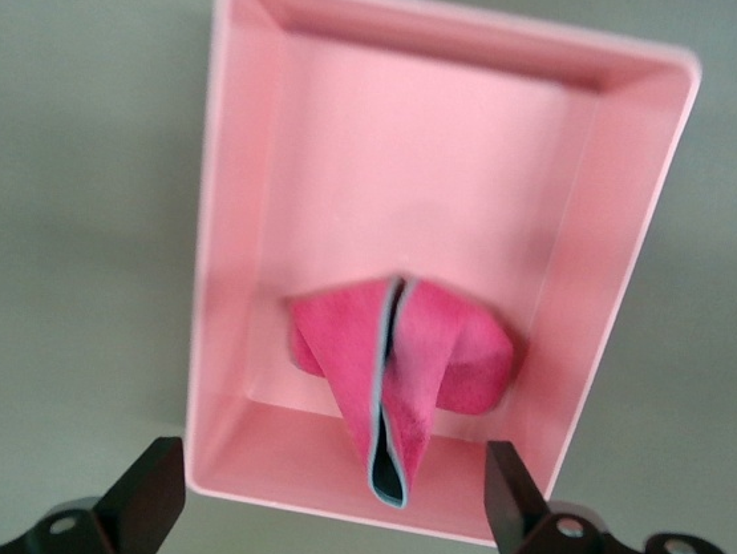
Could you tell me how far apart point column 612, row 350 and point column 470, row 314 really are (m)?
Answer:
0.127 m
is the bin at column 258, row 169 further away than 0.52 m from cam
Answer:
nope
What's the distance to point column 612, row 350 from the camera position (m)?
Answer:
0.408 m
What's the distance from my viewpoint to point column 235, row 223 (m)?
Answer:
0.332 m
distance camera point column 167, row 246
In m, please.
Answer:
0.399 m
